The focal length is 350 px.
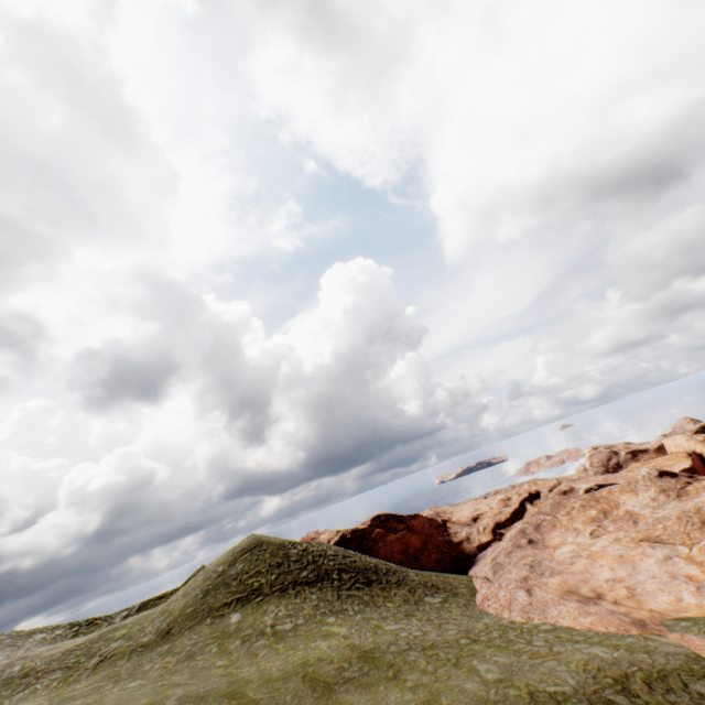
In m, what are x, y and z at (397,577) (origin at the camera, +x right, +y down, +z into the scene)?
(4.03, 20.36, 31.86)

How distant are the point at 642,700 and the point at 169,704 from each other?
58.0ft

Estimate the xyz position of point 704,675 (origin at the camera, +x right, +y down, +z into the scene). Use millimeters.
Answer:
(13159, 12088, 13180)

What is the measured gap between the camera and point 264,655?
779 inches

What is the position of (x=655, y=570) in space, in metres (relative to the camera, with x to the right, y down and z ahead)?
(20.39, 14.62, 23.69)

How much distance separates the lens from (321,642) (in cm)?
2039

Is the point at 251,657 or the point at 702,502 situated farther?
the point at 702,502

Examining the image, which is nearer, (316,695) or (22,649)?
(316,695)

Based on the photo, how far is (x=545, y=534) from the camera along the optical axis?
3853cm

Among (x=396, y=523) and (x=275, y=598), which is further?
(x=396, y=523)

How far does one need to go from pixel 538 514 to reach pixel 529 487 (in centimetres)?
2348

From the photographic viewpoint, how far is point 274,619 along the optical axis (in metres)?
25.0

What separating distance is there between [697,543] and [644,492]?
18.5m

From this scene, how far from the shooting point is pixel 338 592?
28219 millimetres

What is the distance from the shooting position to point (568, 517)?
135ft

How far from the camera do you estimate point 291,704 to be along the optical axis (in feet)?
45.5

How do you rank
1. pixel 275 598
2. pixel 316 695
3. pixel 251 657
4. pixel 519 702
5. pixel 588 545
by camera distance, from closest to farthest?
pixel 519 702 → pixel 316 695 → pixel 251 657 → pixel 275 598 → pixel 588 545

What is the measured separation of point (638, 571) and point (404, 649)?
17998 mm

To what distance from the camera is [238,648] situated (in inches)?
861

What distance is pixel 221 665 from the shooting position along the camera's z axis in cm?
1931

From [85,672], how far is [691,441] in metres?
86.2

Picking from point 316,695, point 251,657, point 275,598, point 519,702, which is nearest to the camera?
point 519,702

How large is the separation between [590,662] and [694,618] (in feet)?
29.7
